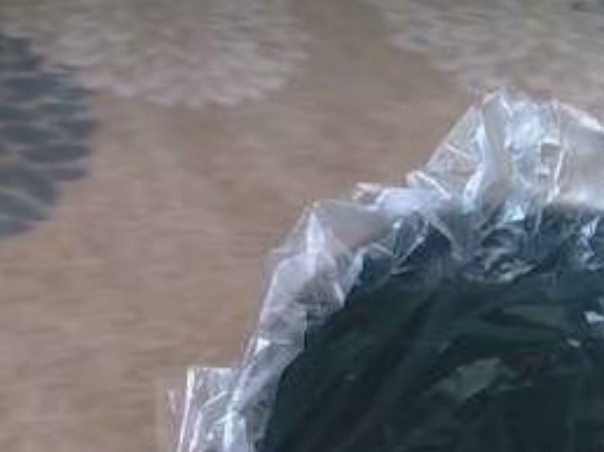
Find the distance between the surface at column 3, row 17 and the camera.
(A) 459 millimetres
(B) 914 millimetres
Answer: B
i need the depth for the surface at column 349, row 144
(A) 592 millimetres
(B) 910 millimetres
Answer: B
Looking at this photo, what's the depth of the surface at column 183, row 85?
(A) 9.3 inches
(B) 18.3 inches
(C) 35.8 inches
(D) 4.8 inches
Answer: C
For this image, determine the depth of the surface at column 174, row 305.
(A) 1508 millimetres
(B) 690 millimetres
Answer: B
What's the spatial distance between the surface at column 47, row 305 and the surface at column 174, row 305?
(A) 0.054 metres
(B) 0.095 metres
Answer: B
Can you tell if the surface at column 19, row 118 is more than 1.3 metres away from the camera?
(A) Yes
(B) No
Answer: B
